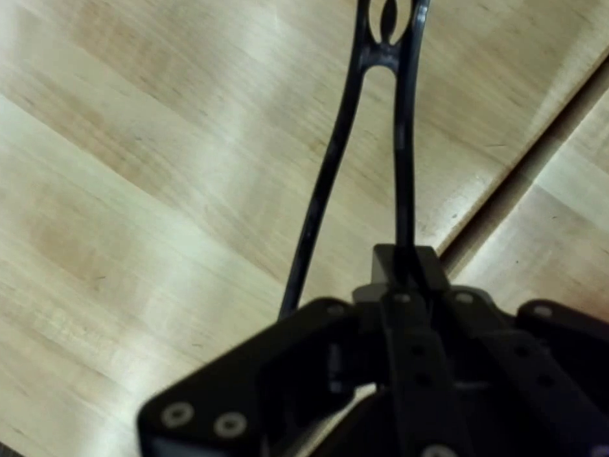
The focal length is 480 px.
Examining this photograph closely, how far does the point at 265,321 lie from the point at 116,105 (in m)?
0.16

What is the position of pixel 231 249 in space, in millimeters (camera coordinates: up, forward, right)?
(-13, 303, -46)

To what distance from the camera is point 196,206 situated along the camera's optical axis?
29.8cm

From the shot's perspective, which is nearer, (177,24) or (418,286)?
(418,286)

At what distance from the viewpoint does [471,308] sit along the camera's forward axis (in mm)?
122

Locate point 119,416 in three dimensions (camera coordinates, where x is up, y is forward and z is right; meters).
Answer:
(-0.137, 0.351, -0.134)

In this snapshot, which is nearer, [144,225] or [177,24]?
[177,24]

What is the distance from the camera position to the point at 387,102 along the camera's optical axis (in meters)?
0.27

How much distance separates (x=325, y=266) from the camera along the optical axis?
0.30m

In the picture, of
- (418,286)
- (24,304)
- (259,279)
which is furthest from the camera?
(24,304)

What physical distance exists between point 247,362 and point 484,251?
21.8cm

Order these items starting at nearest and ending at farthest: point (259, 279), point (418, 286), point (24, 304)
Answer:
point (418, 286), point (259, 279), point (24, 304)

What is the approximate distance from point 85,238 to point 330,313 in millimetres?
249

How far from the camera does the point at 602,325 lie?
11.4cm

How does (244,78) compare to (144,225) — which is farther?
(144,225)

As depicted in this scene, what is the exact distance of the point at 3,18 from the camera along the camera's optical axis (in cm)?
28.4

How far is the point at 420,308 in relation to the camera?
122mm

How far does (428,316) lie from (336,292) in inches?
7.13

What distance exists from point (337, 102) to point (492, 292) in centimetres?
14.8

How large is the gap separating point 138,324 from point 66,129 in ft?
0.44

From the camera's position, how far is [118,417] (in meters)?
0.35

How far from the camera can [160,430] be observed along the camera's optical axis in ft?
0.27

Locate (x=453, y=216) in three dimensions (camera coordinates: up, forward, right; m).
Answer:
(0.007, 0.278, 0.088)
